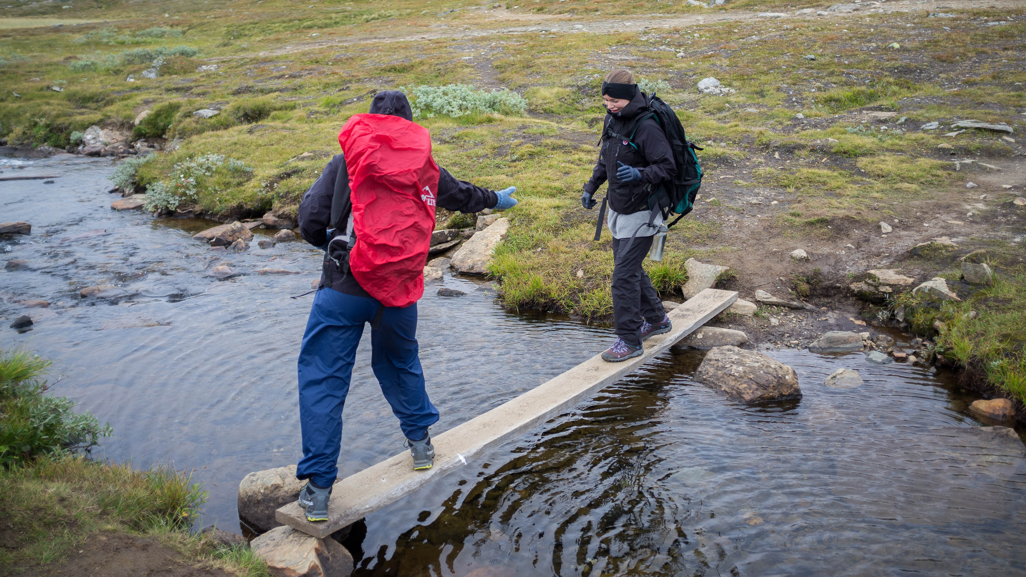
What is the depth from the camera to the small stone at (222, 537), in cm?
422.3
